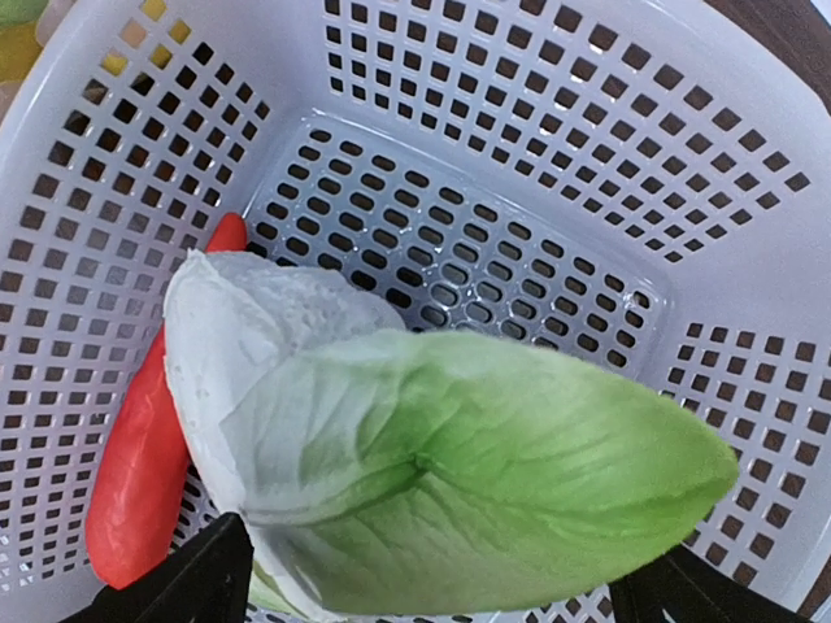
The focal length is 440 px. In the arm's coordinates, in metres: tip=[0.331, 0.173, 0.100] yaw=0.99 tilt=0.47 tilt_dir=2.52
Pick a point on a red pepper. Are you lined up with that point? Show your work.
Red pepper: at (136, 493)
Going straight down, the gripper lands at: (429, 544)
Offset right in the picture: about -0.114 m
Offset up in the picture: about -0.014 m (as if seen from straight overhead; perspective puts the point's pixel above the landing spot)
Picture right, in the arm's axes = (cos(yaw), sin(yaw)) = (cos(0.99), sin(0.99)) = (0.549, 0.836)
Picture up, in the arm's axes = (-sin(yaw), cos(yaw)) = (-0.836, 0.549)
Move = offset right * picture right + offset up * picture up = -0.114 * (0.549, 0.836) + (-0.014) * (-0.836, 0.549) = (-0.051, -0.103) m
Goal = tip + move = (0.331, 0.173) + (-0.051, -0.103) = (0.280, 0.070) m
Length of the move = sqrt((-0.051)^2 + (-0.103)^2) = 0.115 m
Lined up (within 0.02 m)? 0.115 >= 0.02, so no
